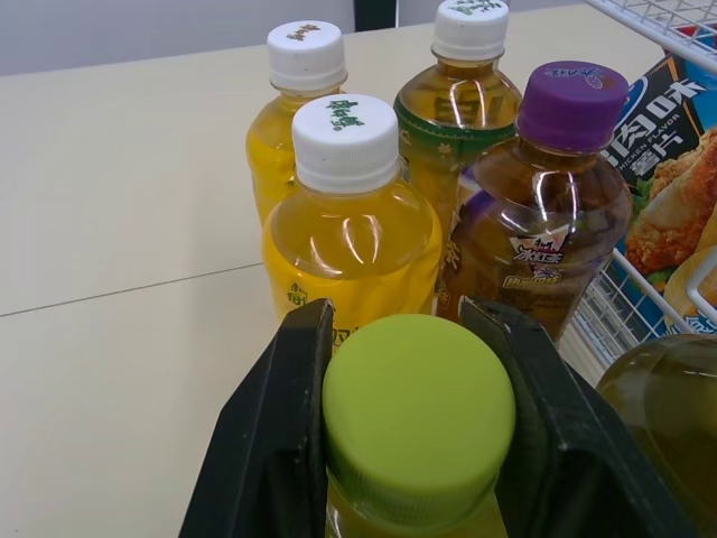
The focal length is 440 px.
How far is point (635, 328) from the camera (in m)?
0.223
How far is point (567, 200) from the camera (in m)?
0.144
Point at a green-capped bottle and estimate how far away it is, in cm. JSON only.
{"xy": [417, 426], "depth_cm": 6.5}
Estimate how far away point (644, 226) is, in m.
0.222
